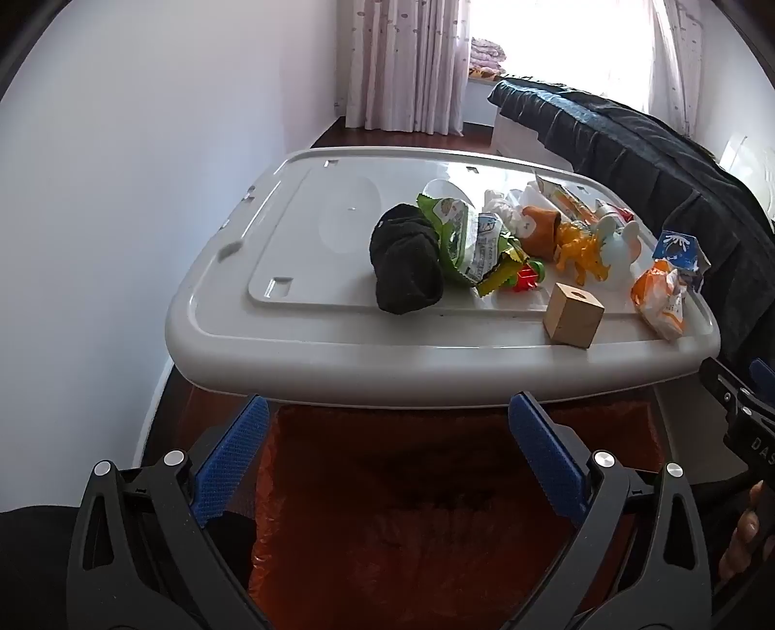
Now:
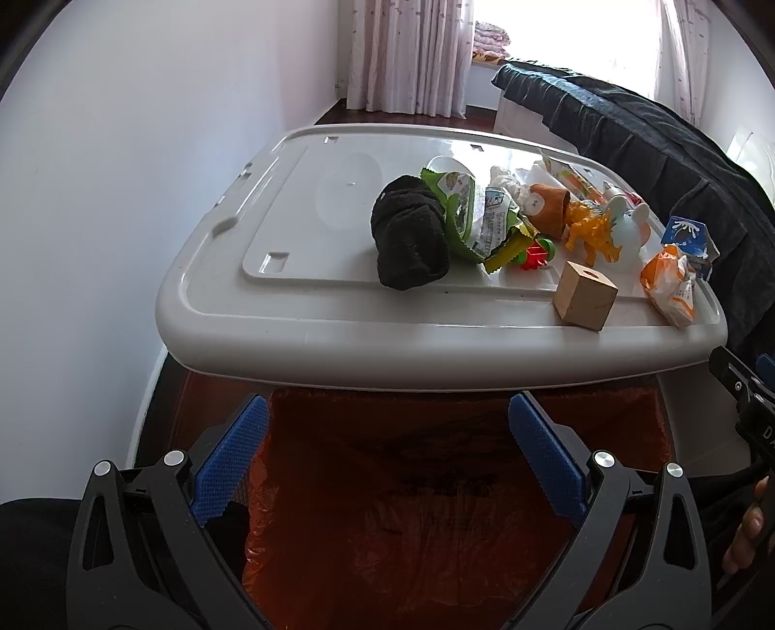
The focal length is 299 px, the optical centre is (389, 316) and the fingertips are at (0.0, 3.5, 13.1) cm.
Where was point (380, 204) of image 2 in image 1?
[378, 232]
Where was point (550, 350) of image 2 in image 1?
[542, 368]
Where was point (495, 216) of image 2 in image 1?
[487, 242]
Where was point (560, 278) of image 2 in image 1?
[549, 299]
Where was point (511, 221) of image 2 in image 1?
[501, 247]
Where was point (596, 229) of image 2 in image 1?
[585, 250]
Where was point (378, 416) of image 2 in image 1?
[379, 432]
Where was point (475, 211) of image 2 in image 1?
[468, 237]
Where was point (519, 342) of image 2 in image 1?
[511, 361]
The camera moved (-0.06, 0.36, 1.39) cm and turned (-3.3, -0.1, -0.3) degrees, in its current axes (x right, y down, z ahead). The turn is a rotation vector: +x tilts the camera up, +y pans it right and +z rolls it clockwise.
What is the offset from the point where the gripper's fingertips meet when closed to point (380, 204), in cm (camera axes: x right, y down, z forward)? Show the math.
Match in image 1: (378, 232)
Lens distortion: small
Corrected for the turn = (378, 232) rotated by (3.3, 0.1, 0.3) degrees = (379, 213)
Parallax in y = 213 - 204 = 9 px, too small to triangulate
Estimated depth ≈ 20.2 cm
Right of the camera ≈ -0.7 cm
Down from the camera ≈ -7.9 cm
Offset = (right, down, depth) - fingertips = (-0.7, -7.9, 20.2) - (0.0, 3.5, 13.1) = (-0.7, -11.4, 7.1) cm
Between the fingers? no
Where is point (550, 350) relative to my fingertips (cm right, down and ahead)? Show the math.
Match in image 1: (542, 368)
Lens distortion: too large to triangulate
Estimated depth ≈ 17.0 cm
Right of the camera ≈ 10.3 cm
Down from the camera ≈ 2.2 cm
Offset = (right, down, depth) - fingertips = (10.3, 2.2, 17.0) - (0.0, 3.5, 13.1) = (10.3, -1.3, 3.9) cm
Between the fingers? no
